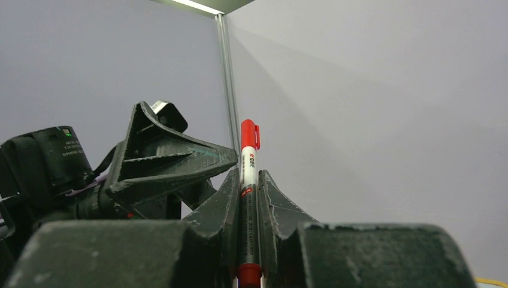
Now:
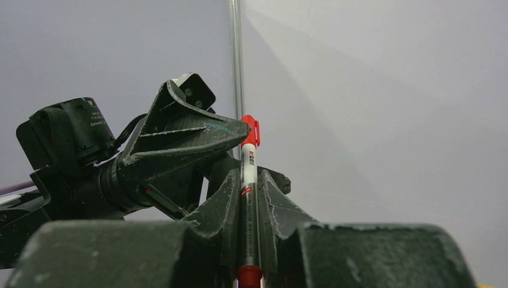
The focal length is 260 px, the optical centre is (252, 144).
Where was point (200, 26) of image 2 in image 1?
[190, 47]
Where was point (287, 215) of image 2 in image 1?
on the gripper
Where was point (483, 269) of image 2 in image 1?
[484, 264]
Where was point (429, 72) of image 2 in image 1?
[412, 77]
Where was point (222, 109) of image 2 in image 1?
[216, 125]
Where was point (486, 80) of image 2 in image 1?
[465, 81]
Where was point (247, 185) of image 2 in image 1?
moved
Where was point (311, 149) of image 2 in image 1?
[306, 158]
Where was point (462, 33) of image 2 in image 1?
[438, 39]
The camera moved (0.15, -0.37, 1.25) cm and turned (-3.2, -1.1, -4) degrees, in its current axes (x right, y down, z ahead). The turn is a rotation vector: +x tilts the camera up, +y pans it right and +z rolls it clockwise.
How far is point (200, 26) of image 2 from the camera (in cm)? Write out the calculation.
Match in image 1: (190, 47)
Lens distortion: small
Corrected for the turn = (190, 47) rotated by (3.2, 1.1, 4) degrees = (201, 27)
Disparity in x = 201 - 200 = 1 px, too small to triangulate
Estimated depth ≈ 86.7 cm
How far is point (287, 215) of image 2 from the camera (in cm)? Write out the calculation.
Match in image 1: it moves with the camera, so can't triangulate
Estimated depth ≈ 8.3 cm
